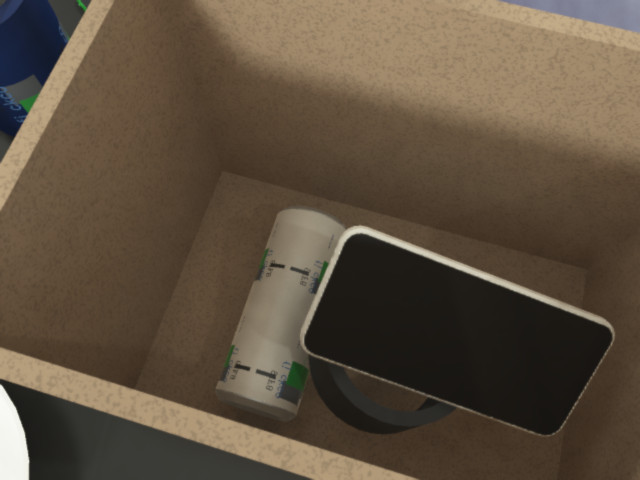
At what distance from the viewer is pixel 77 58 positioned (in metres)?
0.24

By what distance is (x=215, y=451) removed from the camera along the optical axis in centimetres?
39.3

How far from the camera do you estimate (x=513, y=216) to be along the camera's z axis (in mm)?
396

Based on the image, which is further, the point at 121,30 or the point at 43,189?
the point at 121,30

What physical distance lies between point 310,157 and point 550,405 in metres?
0.21

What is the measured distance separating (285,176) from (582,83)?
0.23 meters

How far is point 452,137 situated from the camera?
334mm

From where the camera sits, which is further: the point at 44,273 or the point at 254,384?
the point at 254,384

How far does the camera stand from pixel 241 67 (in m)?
0.33

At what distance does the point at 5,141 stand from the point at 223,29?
0.873ft

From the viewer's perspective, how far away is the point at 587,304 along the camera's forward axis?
41.6 cm

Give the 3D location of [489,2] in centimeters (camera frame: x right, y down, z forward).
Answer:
(7.1, -9.9, 25.0)

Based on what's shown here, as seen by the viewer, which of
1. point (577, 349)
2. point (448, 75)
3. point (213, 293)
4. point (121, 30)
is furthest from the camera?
point (213, 293)

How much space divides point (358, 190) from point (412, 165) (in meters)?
0.06

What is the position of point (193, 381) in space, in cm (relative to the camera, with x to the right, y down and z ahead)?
(-8.6, 9.6, 40.7)

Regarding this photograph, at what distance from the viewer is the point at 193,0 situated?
0.961 feet

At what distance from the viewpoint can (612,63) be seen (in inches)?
9.91
